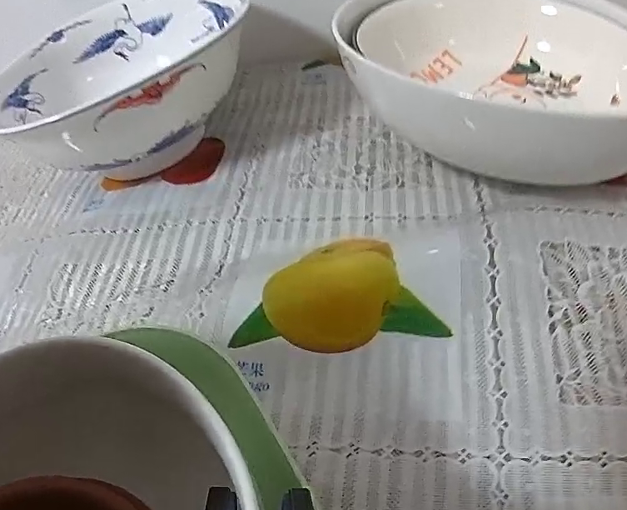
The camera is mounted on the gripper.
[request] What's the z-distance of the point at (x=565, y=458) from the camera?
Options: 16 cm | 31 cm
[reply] 16 cm
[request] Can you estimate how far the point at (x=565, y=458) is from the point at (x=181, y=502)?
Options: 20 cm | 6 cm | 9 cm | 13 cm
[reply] 13 cm
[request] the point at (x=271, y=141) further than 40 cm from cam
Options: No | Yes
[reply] No
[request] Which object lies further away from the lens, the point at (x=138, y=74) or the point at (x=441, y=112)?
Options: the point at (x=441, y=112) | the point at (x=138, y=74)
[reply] the point at (x=138, y=74)
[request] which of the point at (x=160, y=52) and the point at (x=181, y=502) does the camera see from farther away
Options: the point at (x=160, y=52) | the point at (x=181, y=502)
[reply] the point at (x=160, y=52)
